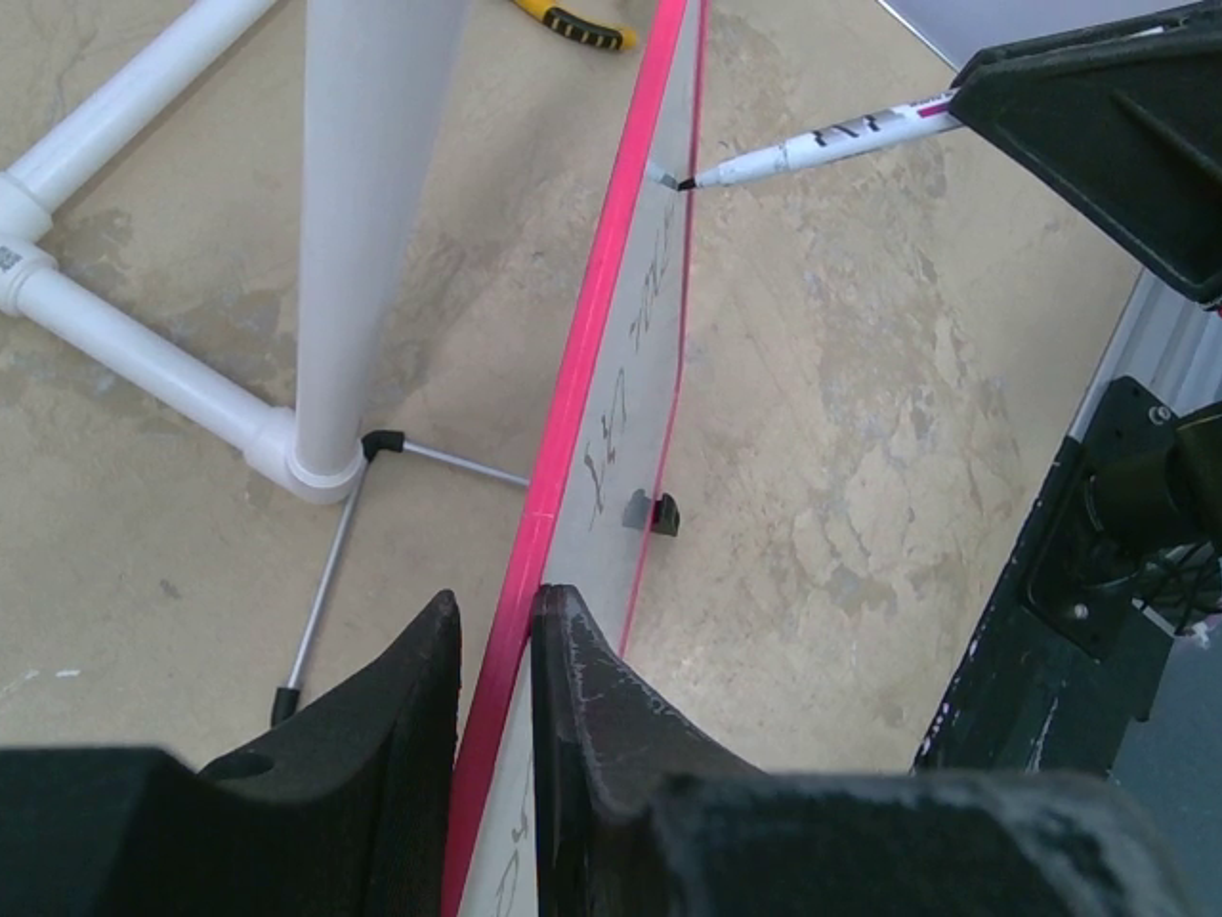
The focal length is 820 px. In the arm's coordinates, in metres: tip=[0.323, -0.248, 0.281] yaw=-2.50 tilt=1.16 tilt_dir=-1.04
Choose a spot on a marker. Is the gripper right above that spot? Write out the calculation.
Marker: at (919, 119)
Spot straight below the gripper: (509, 600)
Gap right in the image ≈ 0.113 m
Gap up in the image ≈ 0.136 m
Image right, in the arm's axes = (cos(yaw), sin(yaw)) = (cos(-2.50), sin(-2.50)) = (-0.801, -0.598)
Image up, in the arm's axes = (-sin(yaw), cos(yaw)) = (0.598, -0.801)
Move = gap right × image right + gap up × image up = 0.113 × (-0.801, -0.598) + 0.136 × (0.598, -0.801) = (-0.009, -0.177) m
New position = tip + move = (0.323, -0.248) + (-0.009, -0.177) = (0.314, -0.425) m
Distance to move = √((-0.009)² + (-0.177)²) = 0.177 m
Lined up (within 0.02 m)? 0.177 ≥ 0.02, so no
